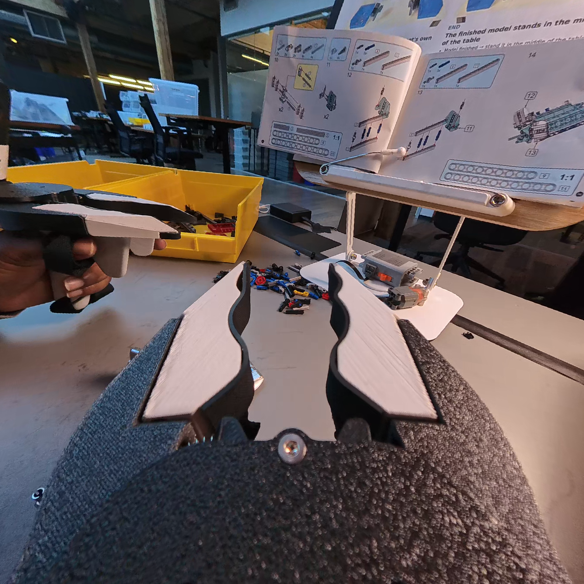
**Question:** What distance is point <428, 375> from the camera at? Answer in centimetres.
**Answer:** I'd say 7.2 cm.

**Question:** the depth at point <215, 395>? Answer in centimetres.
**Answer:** About 6.6 cm.

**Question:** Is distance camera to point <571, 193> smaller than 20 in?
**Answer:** yes

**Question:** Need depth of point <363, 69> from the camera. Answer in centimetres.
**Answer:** Depth: 27.0 cm.

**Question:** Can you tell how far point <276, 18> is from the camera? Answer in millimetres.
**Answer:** It's 4055 mm away.

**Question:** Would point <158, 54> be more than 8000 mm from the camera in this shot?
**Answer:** no

